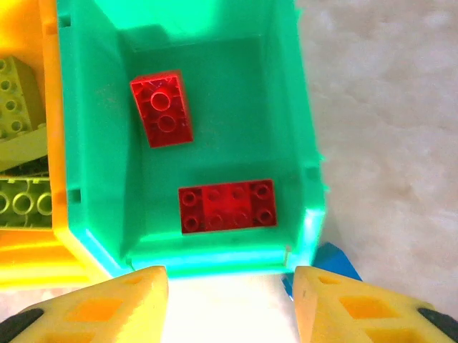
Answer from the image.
Prompt: in the frame, does the orange-yellow bin near (39, 259) sit left or right of the red lego near (159, 96)?
(A) right
(B) left
Response: (B) left

Prompt: Right or left? Which way must the studs-up blue brick near (331, 260) be moved for it to appear horizontally centred in the photo?
(A) right
(B) left
Response: (B) left

Prompt: With respect to the picture, does the studs-up blue brick near (331, 260) head down or up to reach the red lego near (159, 96)?
(A) down
(B) up
Response: (B) up

